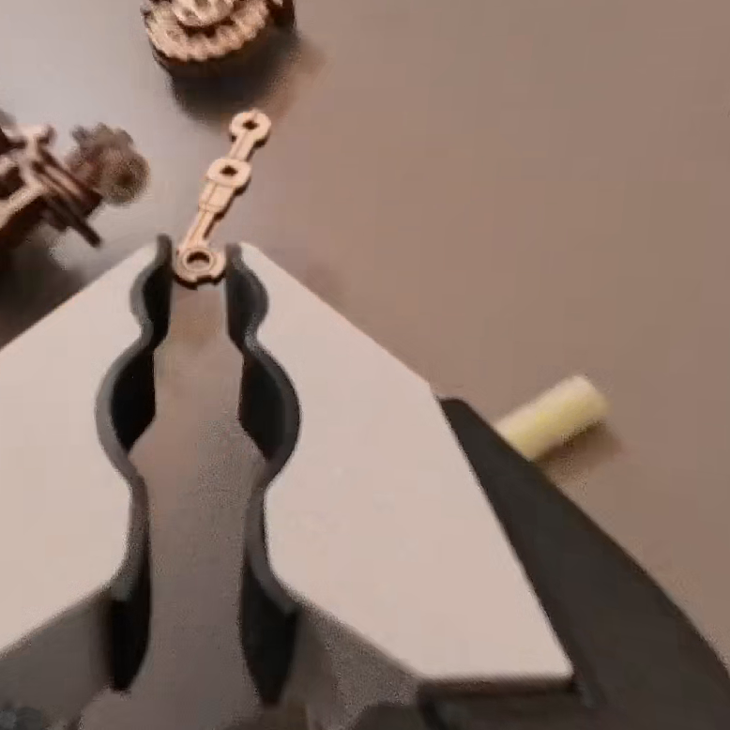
[INFO] lens-to-point (112,580) distance: 69 mm.
[INFO] farther of point (421,684) and point (527,297): Point (527,297).
[INFO] extra depth of point (196,705) over point (417,539): 74 mm.
[INFO] camera-to-point (310,360) distance: 101 mm.
[INFO] measured depth of point (114,221): 195 mm.
[INFO] line length point (310,360) to point (112,580): 42 mm.
[INFO] dist point (417,539) to point (421,684): 15 mm.
